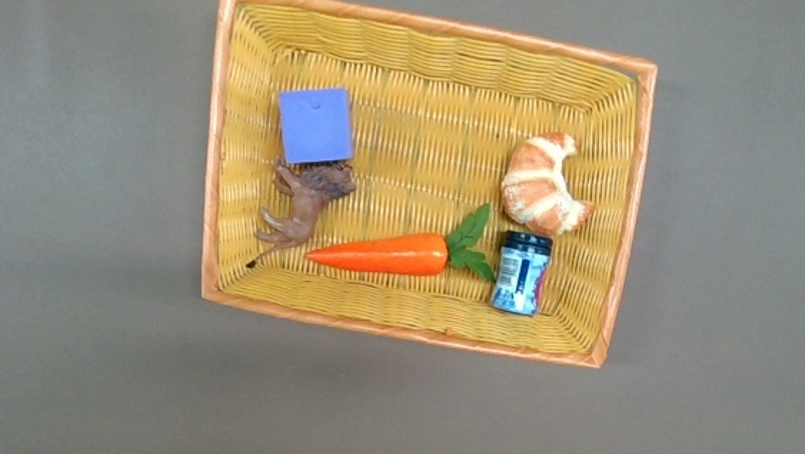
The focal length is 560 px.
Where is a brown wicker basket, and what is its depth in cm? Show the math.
Pixel: (448, 95)
Edges: (209, 142), (636, 215)
Span in pixels = √((636 - 209)² + (215 - 142)²) = 433 px
True span ≈ 39.5 cm
Depth = focal length × true span / span in pixels = 560 × 39.5 / 433 = 51.1 cm
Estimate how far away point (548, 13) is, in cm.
54.3
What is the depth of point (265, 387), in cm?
59.0
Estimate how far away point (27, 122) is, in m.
0.55
